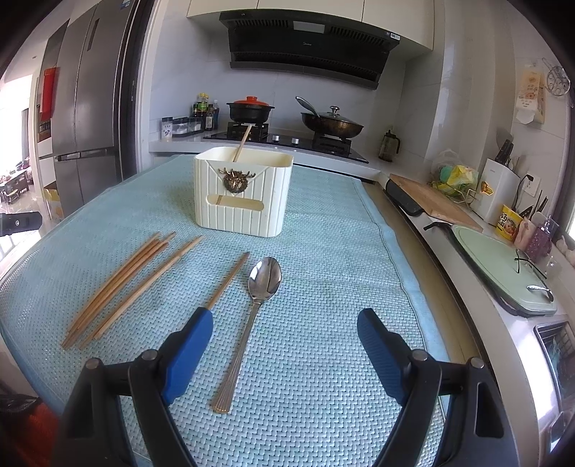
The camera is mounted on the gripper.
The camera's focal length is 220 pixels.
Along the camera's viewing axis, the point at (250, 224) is 36.7 cm out.
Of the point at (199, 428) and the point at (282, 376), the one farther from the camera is the point at (282, 376).
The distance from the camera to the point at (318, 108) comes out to 115.4 cm.
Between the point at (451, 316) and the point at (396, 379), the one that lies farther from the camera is the point at (451, 316).
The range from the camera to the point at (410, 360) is 6.4 cm.
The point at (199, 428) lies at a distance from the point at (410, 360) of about 17.2 cm.
